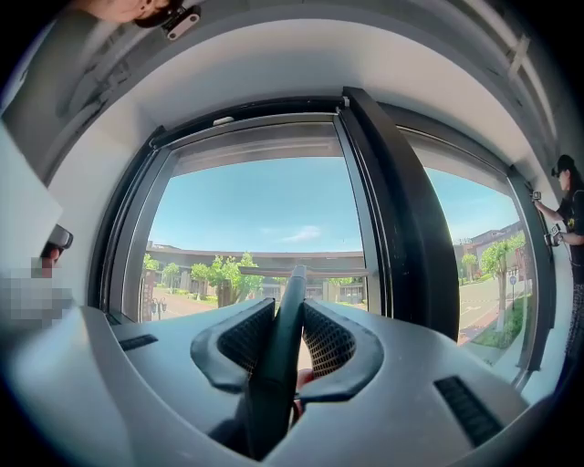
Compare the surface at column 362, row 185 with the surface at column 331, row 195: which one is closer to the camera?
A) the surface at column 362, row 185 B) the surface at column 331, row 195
A
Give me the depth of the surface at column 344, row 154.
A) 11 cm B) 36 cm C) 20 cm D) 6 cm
B
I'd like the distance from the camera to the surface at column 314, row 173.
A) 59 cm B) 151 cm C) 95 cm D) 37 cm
D
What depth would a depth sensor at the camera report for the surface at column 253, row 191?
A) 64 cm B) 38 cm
B
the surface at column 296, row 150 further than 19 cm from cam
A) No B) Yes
B
